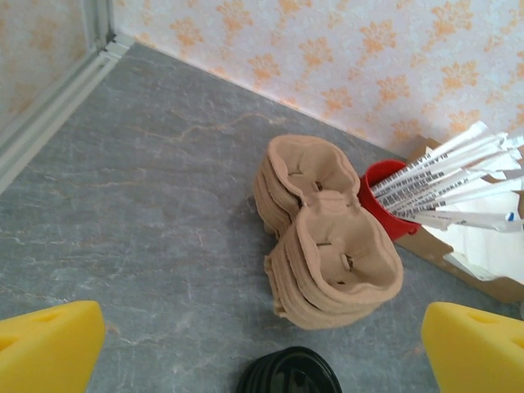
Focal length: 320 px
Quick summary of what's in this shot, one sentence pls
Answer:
A stack of brown cup carriers sits on a grey surface by a floral-patterned wall, next to a red cup of paper-wrapped sticks, with something round and black at the bottom and yellow gripper fingers at both lower corners.
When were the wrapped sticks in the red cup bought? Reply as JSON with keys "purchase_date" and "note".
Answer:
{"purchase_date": null, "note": "can't tell from the photo"}
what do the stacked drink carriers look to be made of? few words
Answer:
molded paper pulp
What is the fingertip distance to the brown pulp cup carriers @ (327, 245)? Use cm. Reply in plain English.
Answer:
27.2 cm.
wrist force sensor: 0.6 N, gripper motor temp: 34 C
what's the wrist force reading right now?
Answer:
The wrist force sensor reads 0.6 N.
